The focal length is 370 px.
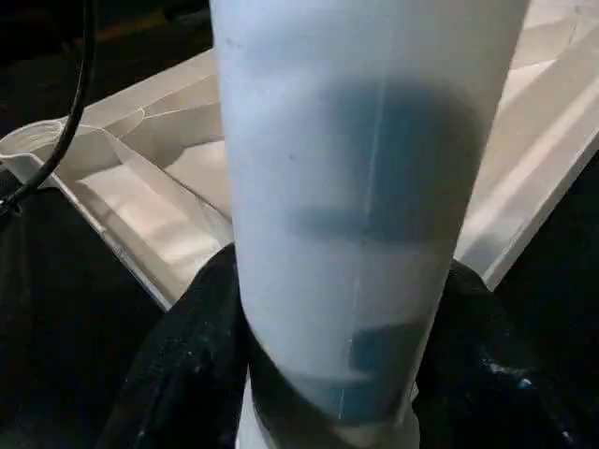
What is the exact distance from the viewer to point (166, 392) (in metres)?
0.054

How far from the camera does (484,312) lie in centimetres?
6.7

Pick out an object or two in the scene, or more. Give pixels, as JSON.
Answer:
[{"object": "leg", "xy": [365, 187]}]

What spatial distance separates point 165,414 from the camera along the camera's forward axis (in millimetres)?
52

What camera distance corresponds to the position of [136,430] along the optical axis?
0.167 ft
